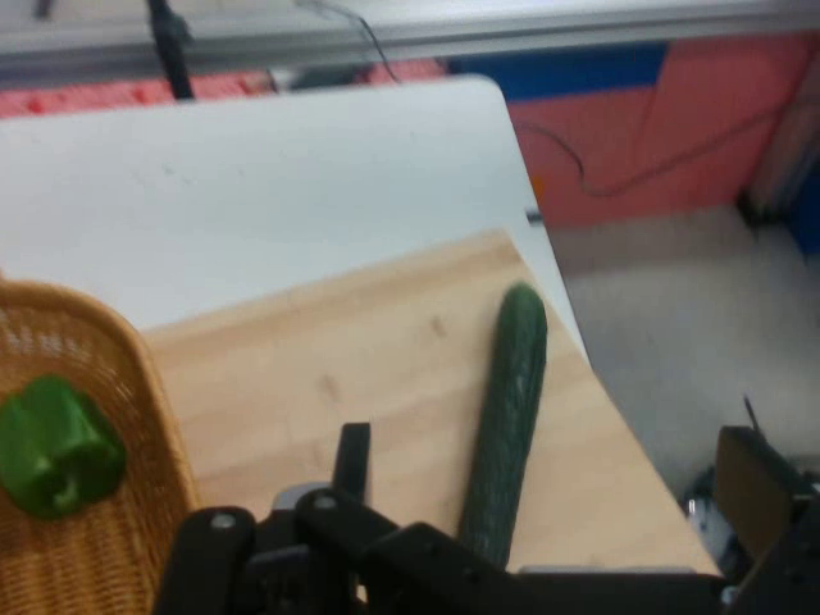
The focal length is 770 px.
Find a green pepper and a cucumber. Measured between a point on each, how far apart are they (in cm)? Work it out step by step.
Green pepper: pixel (55, 449), depth ≈ 47.3 cm
Cucumber: pixel (509, 410), depth ≈ 51.8 cm
Offset in the image plane ≈ 28.1 cm
Depth offset = 51.8 - 47.3 = 4.5 cm
Distance = √(offset in the image plane² + depth offset²) = √(28.1² + 4.5²) = 28.5 cm
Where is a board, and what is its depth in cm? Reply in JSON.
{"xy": [373, 372], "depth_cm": 57.8}
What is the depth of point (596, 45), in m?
0.936
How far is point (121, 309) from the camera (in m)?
0.623
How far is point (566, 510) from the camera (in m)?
0.515
